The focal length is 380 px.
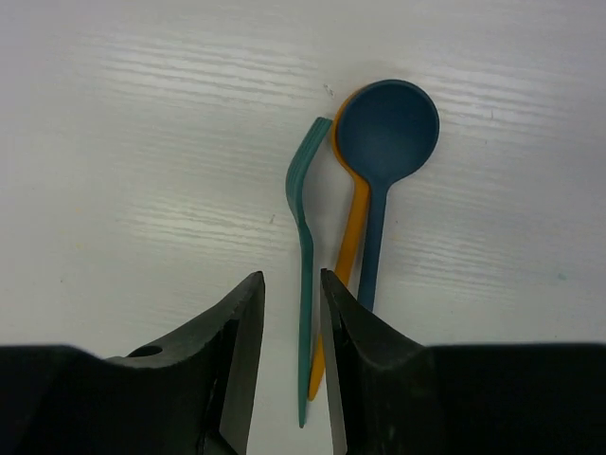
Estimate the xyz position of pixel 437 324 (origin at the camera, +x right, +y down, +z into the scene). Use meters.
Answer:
(0.070, 0.050, 0.196)

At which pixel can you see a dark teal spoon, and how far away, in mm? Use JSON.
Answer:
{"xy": [388, 128], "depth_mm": 153}

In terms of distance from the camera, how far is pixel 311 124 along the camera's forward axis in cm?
17.3

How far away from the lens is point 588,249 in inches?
6.85

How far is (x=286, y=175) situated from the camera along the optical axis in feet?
0.593

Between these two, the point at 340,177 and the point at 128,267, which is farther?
the point at 128,267

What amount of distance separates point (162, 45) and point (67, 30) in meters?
0.047

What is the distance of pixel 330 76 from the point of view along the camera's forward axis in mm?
165

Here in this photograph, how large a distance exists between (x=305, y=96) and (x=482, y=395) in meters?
0.158

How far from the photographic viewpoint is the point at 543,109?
0.159 m

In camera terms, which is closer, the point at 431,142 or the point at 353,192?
the point at 431,142

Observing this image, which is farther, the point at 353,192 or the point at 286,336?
the point at 286,336

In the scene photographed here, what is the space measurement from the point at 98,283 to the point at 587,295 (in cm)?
26.0

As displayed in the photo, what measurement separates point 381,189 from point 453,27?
0.073 meters

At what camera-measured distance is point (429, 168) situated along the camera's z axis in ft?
0.564

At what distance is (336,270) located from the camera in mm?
188

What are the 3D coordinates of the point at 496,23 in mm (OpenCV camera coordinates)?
(78, -84, 151)

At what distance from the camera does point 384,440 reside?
0.142ft
